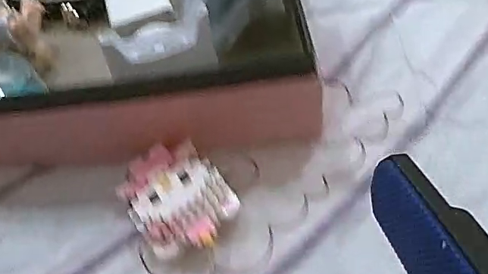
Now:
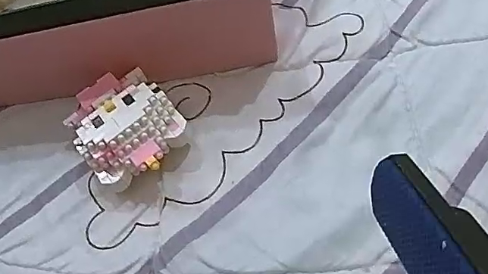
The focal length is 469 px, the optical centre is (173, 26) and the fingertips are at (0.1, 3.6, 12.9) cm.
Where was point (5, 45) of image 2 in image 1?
[58, 116]
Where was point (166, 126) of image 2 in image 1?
[220, 204]
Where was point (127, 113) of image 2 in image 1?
[183, 190]
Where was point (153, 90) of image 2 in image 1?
[207, 168]
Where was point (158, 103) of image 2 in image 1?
[213, 182]
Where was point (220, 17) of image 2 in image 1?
[272, 97]
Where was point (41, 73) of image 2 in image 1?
[89, 139]
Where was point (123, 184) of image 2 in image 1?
[176, 255]
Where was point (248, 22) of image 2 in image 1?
[299, 103]
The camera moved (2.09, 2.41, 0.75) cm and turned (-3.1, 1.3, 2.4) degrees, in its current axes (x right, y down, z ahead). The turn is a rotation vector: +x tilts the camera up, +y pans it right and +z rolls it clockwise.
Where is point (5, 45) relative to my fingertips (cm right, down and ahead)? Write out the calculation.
In image 1: (58, 116)
Lens distortion: small
Corrected for the turn = (58, 116) rotated by (3.1, -1.3, -2.4) degrees = (51, 95)
Shift in y = 95 - 45 = 50 px
Pixels from centre = 95 - 26 = 69 px
Depth = (focal length * move down - pixels from centre * move ahead) / shift = (469 * 2.41 - 69 * 0.75) / 50 = (1130.29 - 51.75) / 50 = 1078.54 / 50 = 21.6 cm
Right of the camera: about -8.1 cm
Down from the camera: about 0.9 cm
From the fingertips = (right, down, depth) - fingertips = (-8.1, 0.9, 21.6) - (0.1, 3.6, 12.9) = (-8.2, -2.7, 8.7) cm
Between the fingers? no
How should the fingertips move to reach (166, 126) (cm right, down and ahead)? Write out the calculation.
In image 1: (220, 204)
Lens distortion: significant, but it mostly cancels in the depth
Corrected for the turn = (220, 204) rotated by (3.1, -1.3, -2.4) degrees = (215, 173)
Shift in x = 215 - 166 = 49 px
Pixels from centre = 215 - 173 = 42 px
Depth = (focal length * move right - pixels from centre * move ahead) / shift = (469 * 2.09 - 42 * 0.75) / 49 = (980.21 - 31.5) / 49 = 948.71 / 49 = 19.4 cm
Right of the camera = (x - centre x) * depth / focal length = (166 - 173) * 19.4 / 469 = -0.3 cm
Down from the camera = (y - centre y) * depth / focal length = (126 - 26) * 19.4 / 469 = 4.1 cm
From the fingertips = (right, down, depth) - fingertips = (-0.3, 4.1, 19.4) - (0.1, 3.6, 12.9) = (-0.4, 0.5, 6.5) cm
Between the fingers? no
